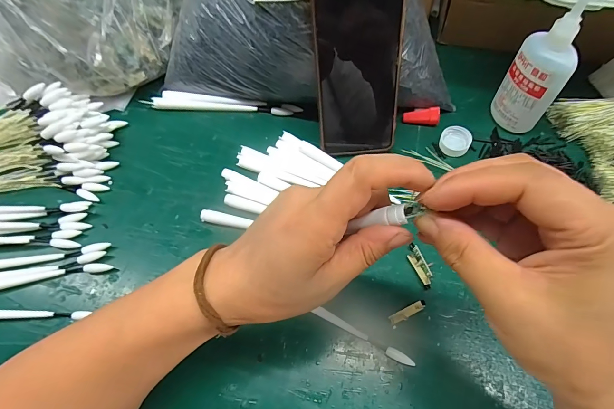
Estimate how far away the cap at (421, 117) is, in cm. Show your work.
Edge pixels: (402, 116), (440, 116)
Physical span ≈ 4.4 cm
Apparent span = 440 − 402 = 38 px
Focal length ≈ 330 px
Distance = focal length × physical span ÷ apparent span = 330 × 4.4 ÷ 38 = 38.2 cm
